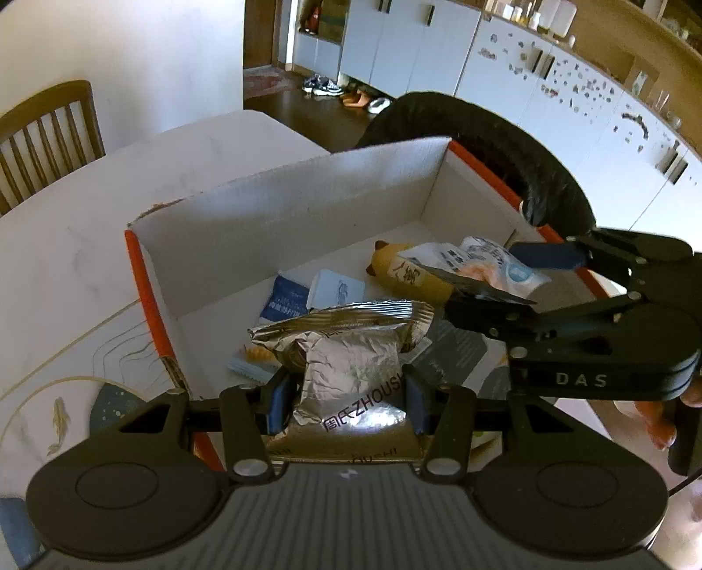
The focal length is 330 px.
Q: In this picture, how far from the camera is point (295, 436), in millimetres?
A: 112 millimetres
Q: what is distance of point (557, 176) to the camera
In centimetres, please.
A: 46.6 centimetres
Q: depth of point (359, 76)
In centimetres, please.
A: 202.1 centimetres
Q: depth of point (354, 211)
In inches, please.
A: 11.2 inches
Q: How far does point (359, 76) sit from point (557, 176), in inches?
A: 82.4 inches
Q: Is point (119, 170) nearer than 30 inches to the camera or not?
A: yes
